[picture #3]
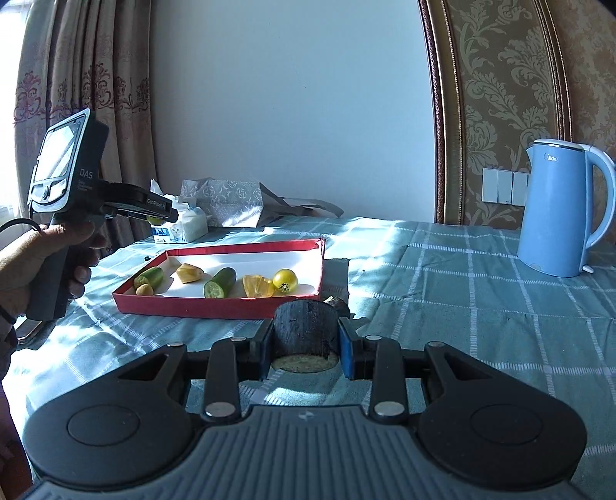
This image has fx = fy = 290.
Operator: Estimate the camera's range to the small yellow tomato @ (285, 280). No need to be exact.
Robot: 392 mm
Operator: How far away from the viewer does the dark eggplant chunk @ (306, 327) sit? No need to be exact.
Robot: 120 mm
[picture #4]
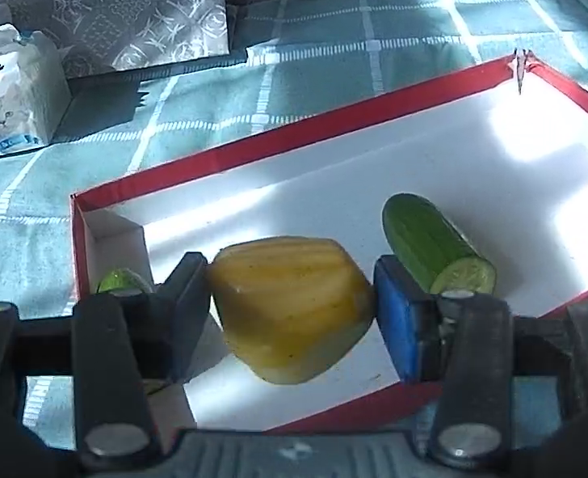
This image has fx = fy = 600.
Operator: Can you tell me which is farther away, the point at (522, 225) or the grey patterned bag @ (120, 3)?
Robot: The grey patterned bag @ (120, 3)
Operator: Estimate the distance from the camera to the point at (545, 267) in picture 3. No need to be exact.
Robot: 372 mm
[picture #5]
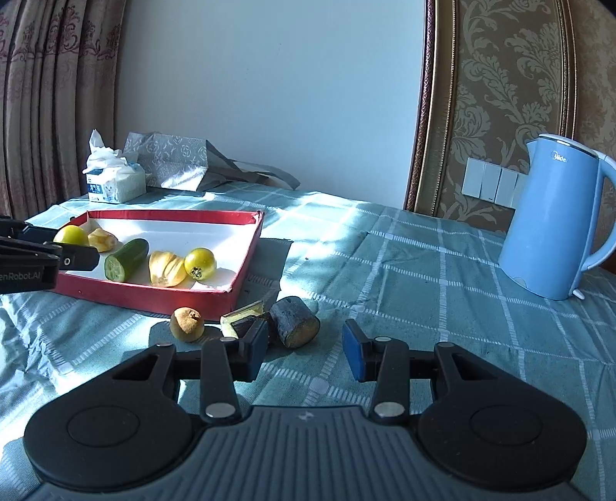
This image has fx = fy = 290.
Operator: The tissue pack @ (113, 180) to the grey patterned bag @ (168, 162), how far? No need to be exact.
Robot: 141 mm
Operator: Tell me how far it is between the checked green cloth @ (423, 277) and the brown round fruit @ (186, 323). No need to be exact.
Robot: 279 mm
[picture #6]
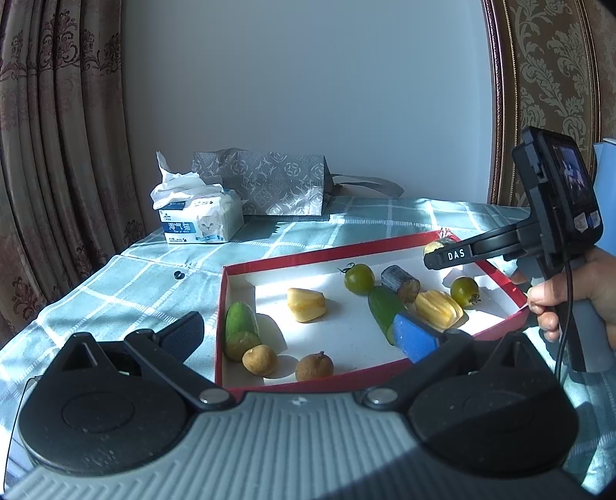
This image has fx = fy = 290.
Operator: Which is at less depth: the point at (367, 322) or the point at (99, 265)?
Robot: The point at (367, 322)
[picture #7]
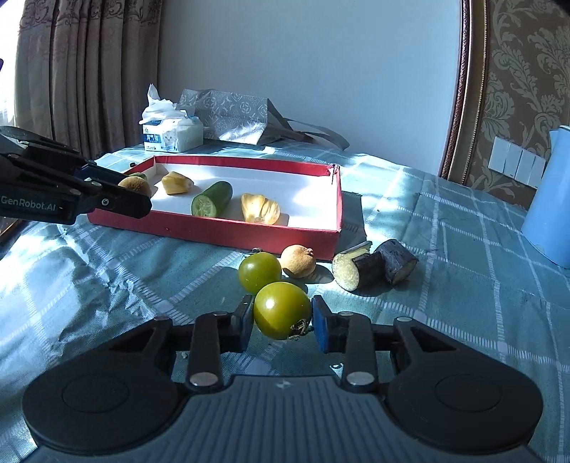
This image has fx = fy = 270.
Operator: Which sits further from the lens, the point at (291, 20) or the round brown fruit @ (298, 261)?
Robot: The point at (291, 20)
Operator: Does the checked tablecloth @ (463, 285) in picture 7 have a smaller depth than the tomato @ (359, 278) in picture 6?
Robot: Yes
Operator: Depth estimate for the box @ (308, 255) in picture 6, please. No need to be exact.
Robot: 362 mm
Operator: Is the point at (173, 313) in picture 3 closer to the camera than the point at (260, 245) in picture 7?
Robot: No
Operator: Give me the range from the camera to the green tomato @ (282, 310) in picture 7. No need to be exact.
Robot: 123 mm
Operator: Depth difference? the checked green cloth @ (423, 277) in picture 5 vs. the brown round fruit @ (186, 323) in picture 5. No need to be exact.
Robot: 134 mm
